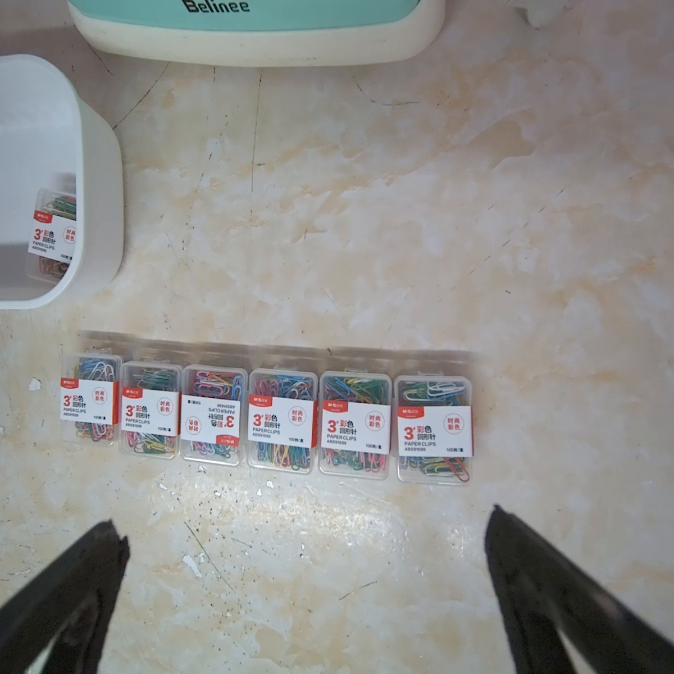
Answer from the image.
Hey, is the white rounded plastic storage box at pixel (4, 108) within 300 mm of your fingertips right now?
no

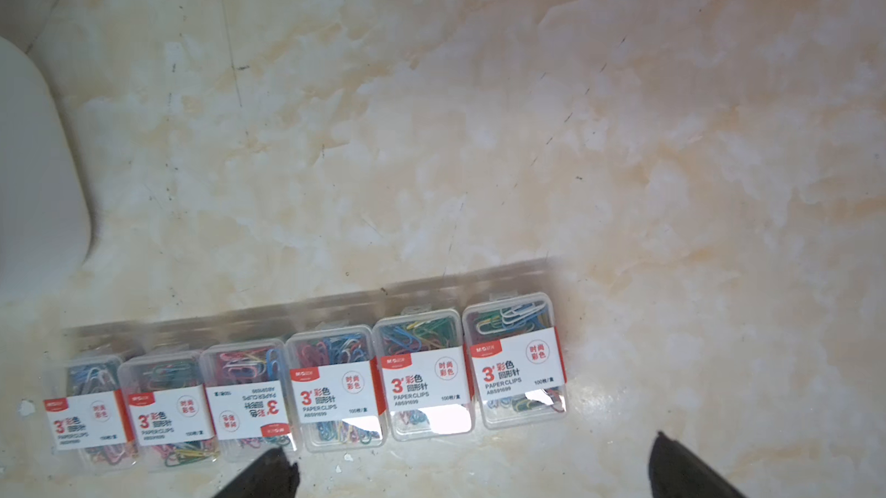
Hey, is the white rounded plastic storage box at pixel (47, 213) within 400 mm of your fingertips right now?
yes

